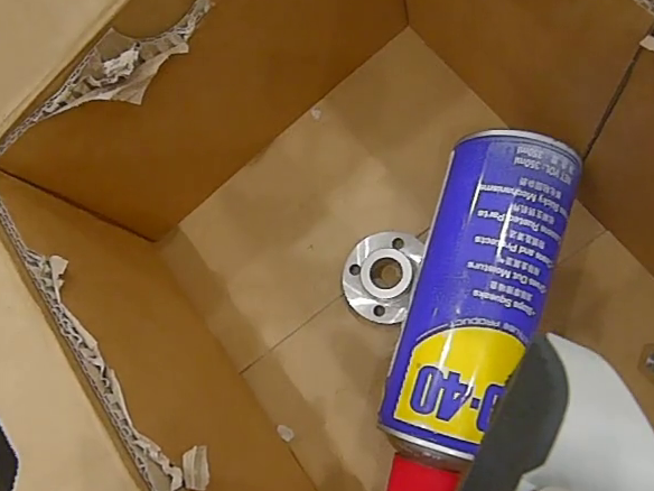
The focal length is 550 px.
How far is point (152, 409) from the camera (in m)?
0.243
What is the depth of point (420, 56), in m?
0.339
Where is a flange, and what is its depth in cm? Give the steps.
Location: (383, 278)
Edges: (365, 319), (392, 231)
Span in the image = sqrt((392 - 365)^2 + (319 - 231)^2) = 92 px
Real span: about 5.6 cm
Depth = focal length * real span / span in the image = 550 * 5.6 / 92 = 33.5 cm
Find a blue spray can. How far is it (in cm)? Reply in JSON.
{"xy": [477, 287], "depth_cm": 25.9}
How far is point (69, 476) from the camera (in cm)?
20.6
